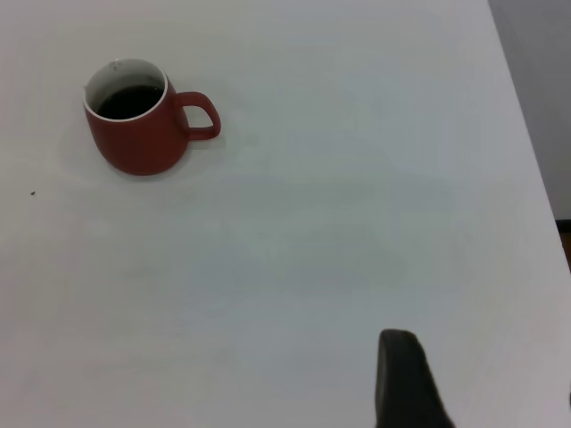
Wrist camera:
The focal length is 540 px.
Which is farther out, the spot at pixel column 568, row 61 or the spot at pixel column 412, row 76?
It would be the spot at pixel column 568, row 61.

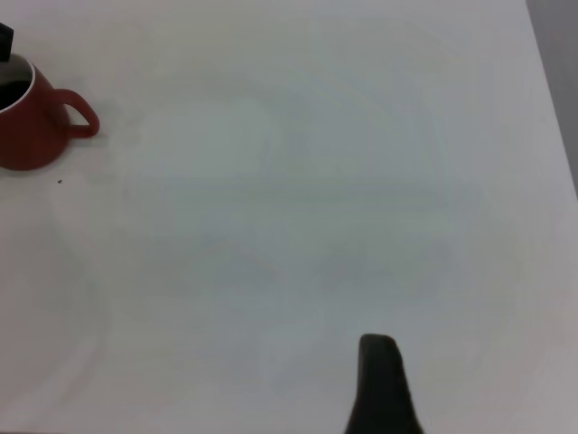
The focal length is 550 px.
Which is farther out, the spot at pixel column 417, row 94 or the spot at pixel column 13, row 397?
It would be the spot at pixel column 417, row 94.

